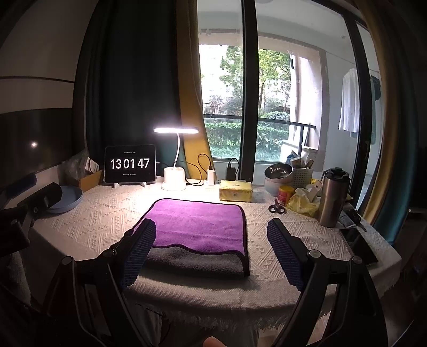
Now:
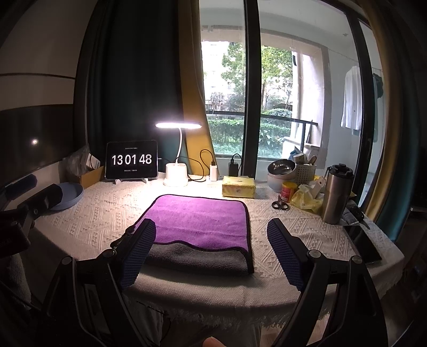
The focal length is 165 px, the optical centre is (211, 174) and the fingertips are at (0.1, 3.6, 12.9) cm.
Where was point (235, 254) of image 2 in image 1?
[231, 257]
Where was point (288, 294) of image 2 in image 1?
[284, 296]
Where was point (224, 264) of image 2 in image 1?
[221, 268]
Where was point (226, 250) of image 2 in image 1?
[223, 253]
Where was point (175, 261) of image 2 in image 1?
[173, 264]
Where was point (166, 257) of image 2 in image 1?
[164, 260]
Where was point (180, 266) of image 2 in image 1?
[178, 269]
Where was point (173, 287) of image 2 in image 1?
[170, 290]
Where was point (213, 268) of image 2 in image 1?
[210, 271]
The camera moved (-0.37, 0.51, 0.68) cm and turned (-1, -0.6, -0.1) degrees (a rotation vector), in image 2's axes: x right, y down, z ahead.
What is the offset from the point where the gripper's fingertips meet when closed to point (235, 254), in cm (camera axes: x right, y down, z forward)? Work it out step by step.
Same point in image 1: (231, 257)
Lens distortion: small
Corrected for the turn = (231, 257) rotated by (1, 0.6, 0.1) degrees = (232, 254)
Disparity in x = 232 - 235 = -3 px, too small to triangulate
Depth by eye ≈ 29.9 cm
Right of the camera ≈ 4.7 cm
Down from the camera ≈ 16.0 cm
Offset = (right, down, depth) - fingertips = (4.7, 16.0, 29.9) - (0.1, 3.6, 12.9) = (4.6, 12.4, 17.0) cm
Between the fingers? no
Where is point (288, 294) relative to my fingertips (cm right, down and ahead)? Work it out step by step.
Same point in image 1: (284, 296)
Lens distortion: too large to triangulate
Depth by eye ≈ 20.5 cm
Right of the camera ≈ 13.4 cm
Down from the camera ≈ 20.8 cm
Offset = (right, down, depth) - fingertips = (13.4, 20.8, 20.5) - (0.1, 3.6, 12.9) = (13.3, 17.2, 7.6) cm
Between the fingers? no
